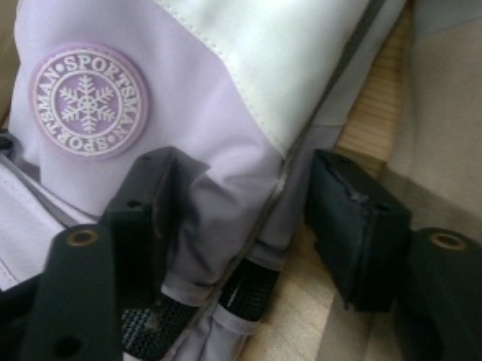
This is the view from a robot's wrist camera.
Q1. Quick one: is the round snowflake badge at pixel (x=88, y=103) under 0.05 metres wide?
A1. Yes

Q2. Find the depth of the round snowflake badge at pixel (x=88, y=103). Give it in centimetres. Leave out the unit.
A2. 9.4

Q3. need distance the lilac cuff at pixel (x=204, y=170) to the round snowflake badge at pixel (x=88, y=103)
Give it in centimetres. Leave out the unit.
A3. 3.6

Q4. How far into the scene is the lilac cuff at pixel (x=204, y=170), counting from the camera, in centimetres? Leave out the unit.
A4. 9.1

